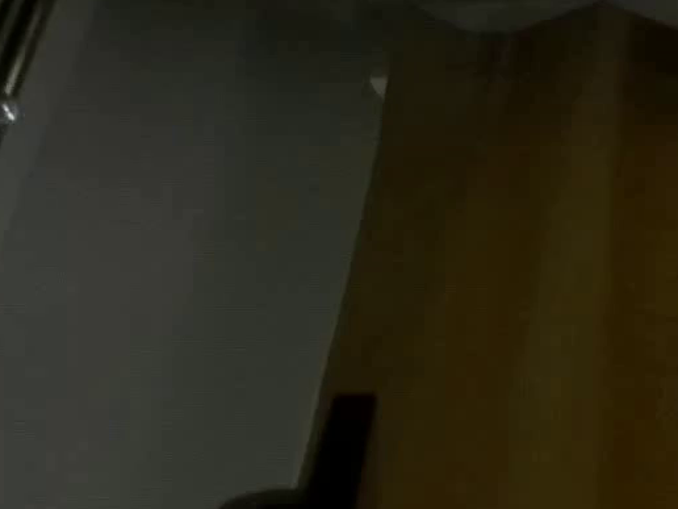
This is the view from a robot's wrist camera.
Tell me how far into the scene point x=523, y=483 sits, measured from the camera.

98.9 centimeters

Tell me how far into the scene point x=160, y=180 sits, measured from the camera.

158.2 centimeters

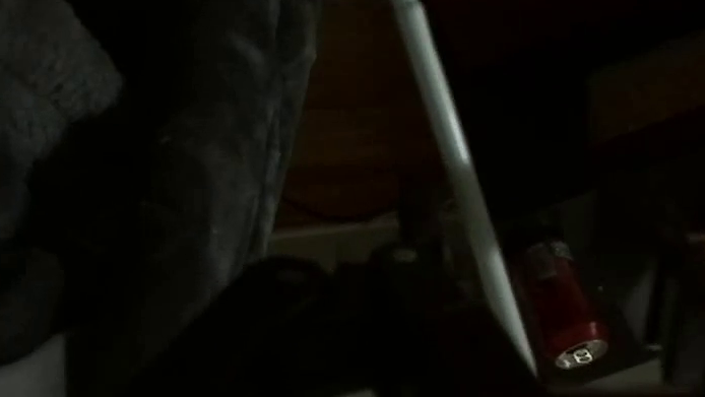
Tell me how far into the scene the red can at x=560, y=305 sits, measured from the camera.

69.8 centimeters

Tell me how far into the scene point x=647, y=179 sits, measured from the camera.

71.2 centimeters

